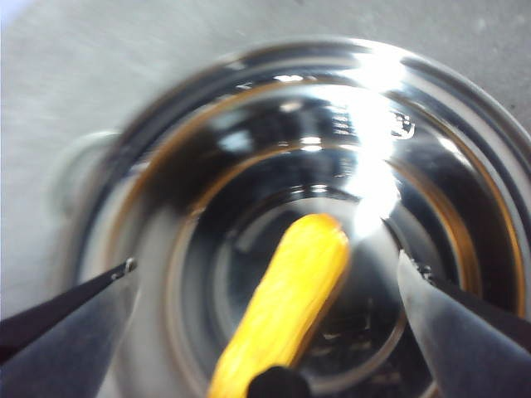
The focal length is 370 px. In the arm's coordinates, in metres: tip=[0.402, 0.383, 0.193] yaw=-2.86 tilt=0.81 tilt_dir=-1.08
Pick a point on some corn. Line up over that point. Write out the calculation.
Corn: at (282, 308)
Spot straight below the gripper: (299, 302)
Gap right in the picture ≈ -0.009 m
Gap up in the picture ≈ -0.003 m
Picture right, in the arm's axes = (cos(yaw), sin(yaw)) = (cos(-2.86), sin(-2.86)) = (-0.961, -0.278)
Picture up, in the arm's axes = (-sin(yaw), cos(yaw)) = (0.278, -0.961)
Move = gap right · picture right + gap up · picture up = -0.009 · (-0.961, -0.278) + (-0.003) · (0.278, -0.961) = (0.008, 0.005) m
New position = tip + move = (0.402, 0.383) + (0.008, 0.005) = (0.410, 0.388) m
Length of the move = √(0.008² + 0.005²) = 0.009 m
Lined up already (within 0.02 m)? 0.009 < 0.02, so yes
